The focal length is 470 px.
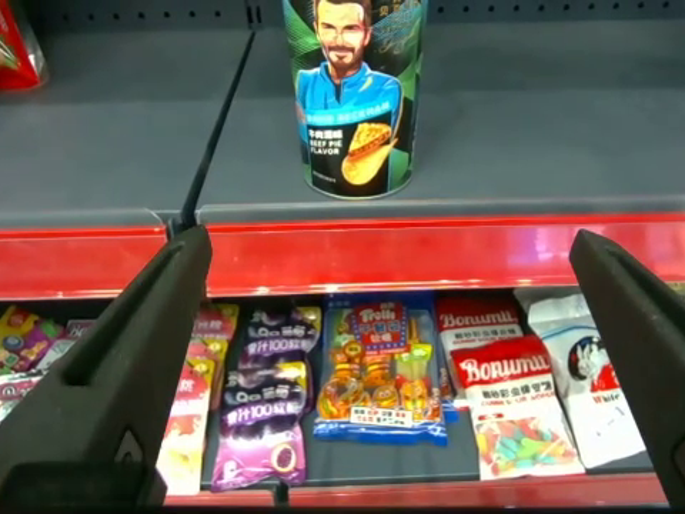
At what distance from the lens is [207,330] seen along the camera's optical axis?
0.630 metres

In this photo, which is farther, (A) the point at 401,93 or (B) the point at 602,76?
(B) the point at 602,76

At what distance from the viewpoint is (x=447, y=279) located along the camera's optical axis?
240 millimetres

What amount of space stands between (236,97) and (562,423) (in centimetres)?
50.8

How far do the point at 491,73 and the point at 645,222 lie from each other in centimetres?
19.6

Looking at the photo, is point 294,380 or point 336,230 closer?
point 336,230

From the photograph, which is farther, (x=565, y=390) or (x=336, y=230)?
(x=565, y=390)

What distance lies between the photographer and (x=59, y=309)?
2.324 feet

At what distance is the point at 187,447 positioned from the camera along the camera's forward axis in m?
0.540

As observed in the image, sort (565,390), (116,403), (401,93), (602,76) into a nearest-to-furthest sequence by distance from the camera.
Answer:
(116,403) → (401,93) → (602,76) → (565,390)

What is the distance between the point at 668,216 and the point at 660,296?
176 millimetres

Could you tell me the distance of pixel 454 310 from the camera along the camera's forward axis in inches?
25.49

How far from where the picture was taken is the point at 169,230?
24.1cm

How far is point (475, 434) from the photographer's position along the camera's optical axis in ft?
1.813

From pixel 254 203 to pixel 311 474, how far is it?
40.9 centimetres

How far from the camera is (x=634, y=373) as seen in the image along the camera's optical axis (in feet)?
0.307

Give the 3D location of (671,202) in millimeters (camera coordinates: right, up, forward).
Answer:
(174, 29, 240)

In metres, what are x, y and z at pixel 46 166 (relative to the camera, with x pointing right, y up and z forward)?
(-0.174, 0.053, 0.278)

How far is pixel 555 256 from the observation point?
9.34 inches

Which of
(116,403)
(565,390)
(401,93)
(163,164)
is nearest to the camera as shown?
(116,403)

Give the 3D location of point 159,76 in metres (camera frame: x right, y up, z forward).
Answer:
(-0.142, 0.139, 0.364)

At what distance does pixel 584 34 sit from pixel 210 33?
0.349 meters

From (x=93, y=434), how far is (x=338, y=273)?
0.571 ft
